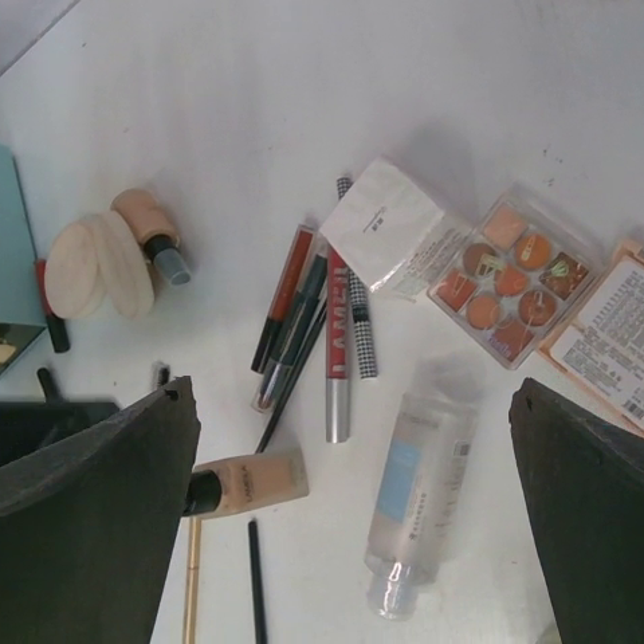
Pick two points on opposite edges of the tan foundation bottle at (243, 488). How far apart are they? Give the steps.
Actual span ≈ 3.1 cm
Opposite edges: (237, 456), (247, 510)
Span in pixels = sqrt((247 - 237)^2 + (510 - 456)^2) = 55 px
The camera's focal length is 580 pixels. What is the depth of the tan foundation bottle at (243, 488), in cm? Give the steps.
Depth = focal length * actual span / span in pixels = 580 * 3.1 / 55 = 32.7 cm
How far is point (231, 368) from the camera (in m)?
0.420
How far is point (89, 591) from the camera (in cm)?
8.9
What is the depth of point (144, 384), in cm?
47.3
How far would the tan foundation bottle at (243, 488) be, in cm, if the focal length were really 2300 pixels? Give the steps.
Depth = focal length * actual span / span in pixels = 2300 * 3.1 / 55 = 129.6 cm
